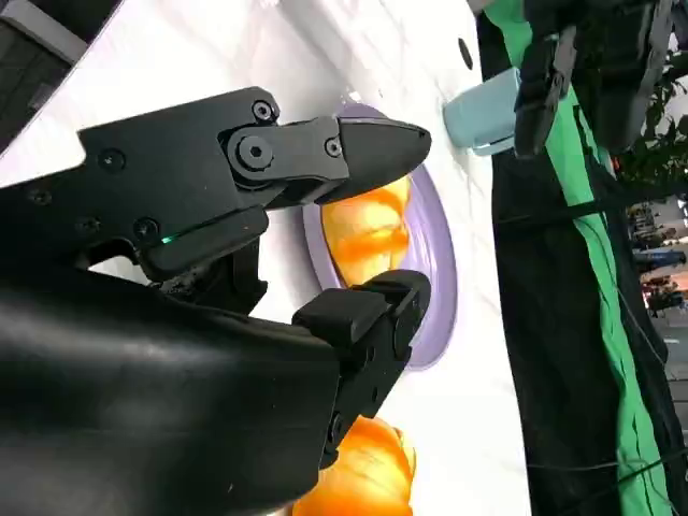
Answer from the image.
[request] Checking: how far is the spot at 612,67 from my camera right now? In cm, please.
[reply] Somewhere near 19.7 centimeters.
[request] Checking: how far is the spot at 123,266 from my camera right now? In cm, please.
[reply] Somewhere near 17.3 centimeters.
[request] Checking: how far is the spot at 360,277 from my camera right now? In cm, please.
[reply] Somewhere near 24.6 centimeters.
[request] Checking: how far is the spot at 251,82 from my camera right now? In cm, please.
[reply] Somewhere near 26.6 centimeters.
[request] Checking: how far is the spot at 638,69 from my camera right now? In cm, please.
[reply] Somewhere near 19.0 centimeters.
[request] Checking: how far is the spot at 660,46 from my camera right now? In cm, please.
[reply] Somewhere near 19.4 centimeters.
